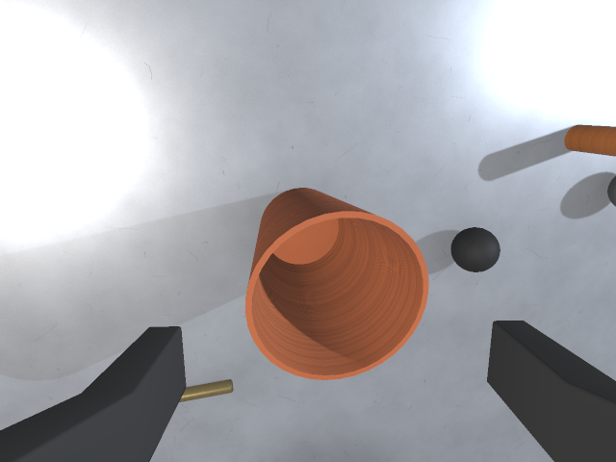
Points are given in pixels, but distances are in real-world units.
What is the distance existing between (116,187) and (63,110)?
0.055 m

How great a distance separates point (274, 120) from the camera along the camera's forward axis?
0.829ft

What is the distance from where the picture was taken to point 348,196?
28.1cm

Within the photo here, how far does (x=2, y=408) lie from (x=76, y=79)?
0.845ft

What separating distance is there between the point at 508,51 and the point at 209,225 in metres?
0.254

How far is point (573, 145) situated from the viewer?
29.3 cm

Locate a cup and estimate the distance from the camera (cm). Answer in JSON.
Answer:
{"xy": [332, 287], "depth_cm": 25.4}

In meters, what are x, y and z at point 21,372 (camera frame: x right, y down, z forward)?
(-0.218, 0.108, 0.277)

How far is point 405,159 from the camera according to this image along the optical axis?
0.279 meters

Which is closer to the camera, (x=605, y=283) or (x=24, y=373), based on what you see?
(x=24, y=373)

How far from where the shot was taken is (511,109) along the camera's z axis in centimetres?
28.2

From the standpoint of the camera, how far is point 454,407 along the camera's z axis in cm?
37.5

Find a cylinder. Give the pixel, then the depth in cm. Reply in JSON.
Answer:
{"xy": [592, 140], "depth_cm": 27.5}

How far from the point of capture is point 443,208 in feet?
0.981

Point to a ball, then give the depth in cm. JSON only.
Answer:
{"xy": [475, 249], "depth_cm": 27.9}

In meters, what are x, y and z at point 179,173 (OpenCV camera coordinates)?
(-0.089, -0.040, 0.252)

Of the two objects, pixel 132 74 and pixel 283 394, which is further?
pixel 283 394

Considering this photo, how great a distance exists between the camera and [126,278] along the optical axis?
0.883ft

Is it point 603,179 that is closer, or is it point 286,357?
point 286,357

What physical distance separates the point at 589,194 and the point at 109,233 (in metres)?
0.395
